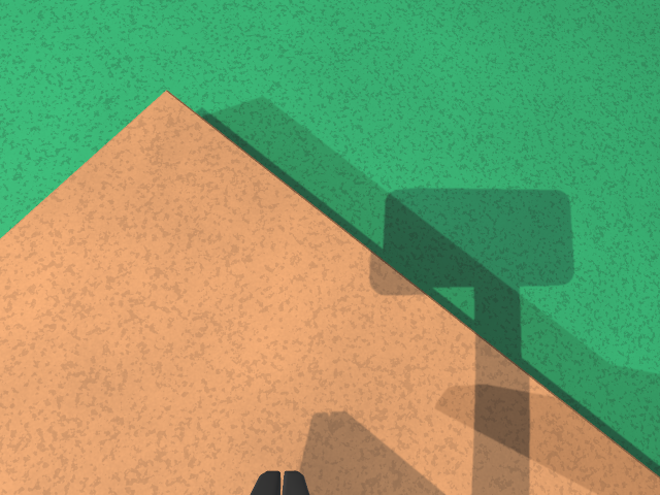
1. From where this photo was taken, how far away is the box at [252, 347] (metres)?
0.143 m
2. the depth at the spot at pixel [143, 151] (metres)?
0.155 m
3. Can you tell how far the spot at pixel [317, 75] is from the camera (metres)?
0.198 m
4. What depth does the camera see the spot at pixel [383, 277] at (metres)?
0.155 m
